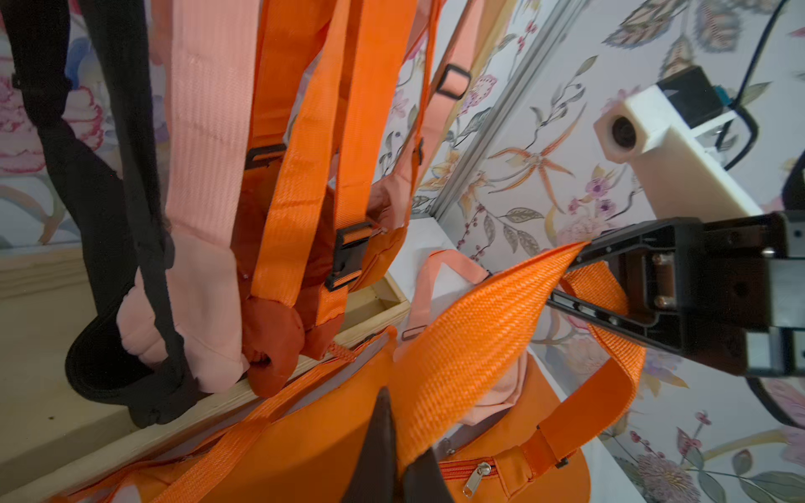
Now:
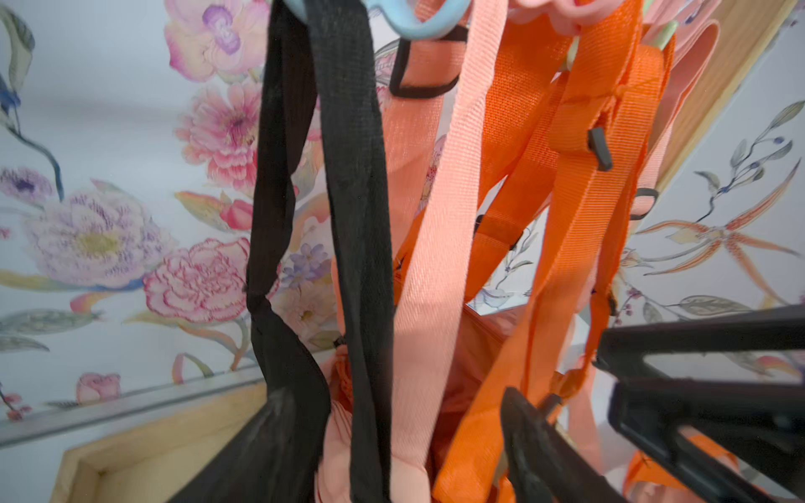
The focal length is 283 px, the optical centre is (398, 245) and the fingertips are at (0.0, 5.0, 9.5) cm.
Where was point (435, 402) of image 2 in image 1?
[234, 183]
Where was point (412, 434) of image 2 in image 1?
[207, 208]
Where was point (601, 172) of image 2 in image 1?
out of view
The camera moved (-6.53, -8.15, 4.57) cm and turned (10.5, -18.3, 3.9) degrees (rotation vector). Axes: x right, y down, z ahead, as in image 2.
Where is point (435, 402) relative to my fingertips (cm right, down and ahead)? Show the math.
Match in image 1: (234, 183)
Lens distortion: small, but non-square pixels can throw off triangulation
Estimated depth ≈ 15.8 cm
Right of the camera ≈ 2.1 cm
Down from the camera ≈ 8.2 cm
Offset = (right, down, depth) − fingertips = (2.1, 8.2, 15.8) − (0.0, 5.0, 9.5) = (2.1, 3.2, 6.3) cm
If I closed now, would that point be between the fingertips? no
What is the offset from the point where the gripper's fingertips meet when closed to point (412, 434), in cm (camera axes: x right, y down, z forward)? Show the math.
Match in image 1: (207, 208)
Lens distortion: small, but non-square pixels can throw off triangulation
Estimated depth ≈ 16.2 cm
Right of the camera ≈ 0.8 cm
Down from the camera ≈ 10.2 cm
Offset = (right, down, depth) − fingertips = (0.8, 10.2, 16.2) − (0.0, 5.0, 9.5) = (0.8, 5.2, 6.7) cm
If I closed now, would that point be between the fingertips? no
